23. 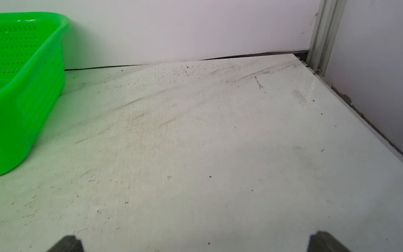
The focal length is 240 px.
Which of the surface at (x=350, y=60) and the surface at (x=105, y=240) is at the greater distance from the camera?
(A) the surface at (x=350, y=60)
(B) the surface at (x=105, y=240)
(A)

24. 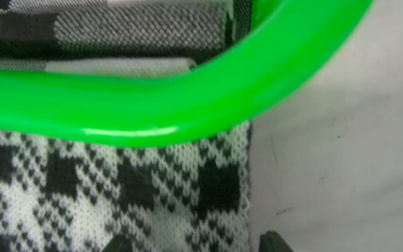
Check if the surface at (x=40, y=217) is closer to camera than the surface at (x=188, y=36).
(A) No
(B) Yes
(A)

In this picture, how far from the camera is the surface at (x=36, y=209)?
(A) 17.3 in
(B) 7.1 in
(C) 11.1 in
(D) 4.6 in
(D)

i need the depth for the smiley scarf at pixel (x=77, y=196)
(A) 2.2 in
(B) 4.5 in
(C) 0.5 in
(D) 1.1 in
(B)

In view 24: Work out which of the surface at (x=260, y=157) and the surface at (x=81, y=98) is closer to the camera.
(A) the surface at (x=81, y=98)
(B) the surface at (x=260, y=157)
(A)

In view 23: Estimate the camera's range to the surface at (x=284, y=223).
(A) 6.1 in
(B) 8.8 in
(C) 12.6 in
(B)

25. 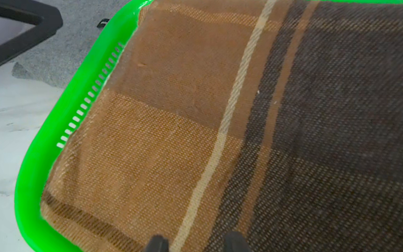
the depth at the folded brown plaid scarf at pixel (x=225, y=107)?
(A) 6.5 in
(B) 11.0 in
(A)

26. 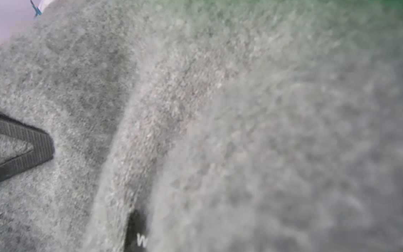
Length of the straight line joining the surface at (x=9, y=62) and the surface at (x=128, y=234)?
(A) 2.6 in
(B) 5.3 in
(B)

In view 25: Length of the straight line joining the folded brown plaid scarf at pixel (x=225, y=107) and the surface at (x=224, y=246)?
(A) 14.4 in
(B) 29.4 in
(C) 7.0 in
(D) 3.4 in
(D)

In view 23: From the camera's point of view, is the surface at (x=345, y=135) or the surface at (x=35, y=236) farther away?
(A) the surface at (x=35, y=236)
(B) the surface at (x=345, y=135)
(B)

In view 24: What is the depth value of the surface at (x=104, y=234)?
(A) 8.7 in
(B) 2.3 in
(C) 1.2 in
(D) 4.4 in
(D)

